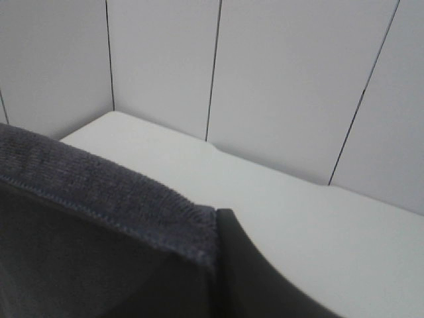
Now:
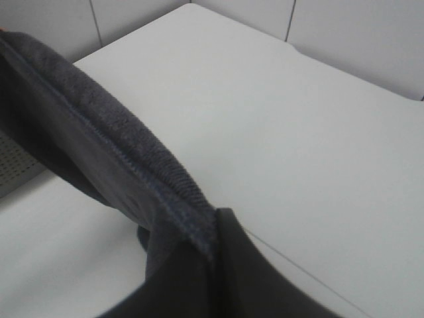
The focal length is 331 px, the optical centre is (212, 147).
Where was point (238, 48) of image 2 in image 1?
[162, 150]
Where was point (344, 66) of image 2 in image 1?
[260, 160]
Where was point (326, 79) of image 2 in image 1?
[246, 172]
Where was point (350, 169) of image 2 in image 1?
[280, 260]
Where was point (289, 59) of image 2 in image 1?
[210, 157]
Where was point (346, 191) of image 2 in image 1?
hidden
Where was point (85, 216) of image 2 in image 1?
out of view
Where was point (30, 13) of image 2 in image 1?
out of view
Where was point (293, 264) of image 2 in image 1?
out of view
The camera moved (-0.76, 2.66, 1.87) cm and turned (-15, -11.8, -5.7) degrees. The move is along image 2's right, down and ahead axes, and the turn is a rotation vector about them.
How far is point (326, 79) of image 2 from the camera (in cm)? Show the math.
Same point in image 1: (246, 172)
Lens distortion: small
Without the rotation = (246, 172) rotated by (15, 11.8, 5.7) degrees = (320, 91)
Disparity in y = 91 - 79 = 12 px
Pixels from centre = 91 - 147 = -56 px
Depth = (focal length * move down - pixels from centre * move ahead) / disparity = (331 * 2.66 - (-56) * 1.87) / 12 = (880.46 - (-104.72)) / 12 = 985.18 / 12 = 82.1 cm
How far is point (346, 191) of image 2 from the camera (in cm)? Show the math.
Same point in image 1: hidden, so can't triangulate
Depth ~ 63.1 cm
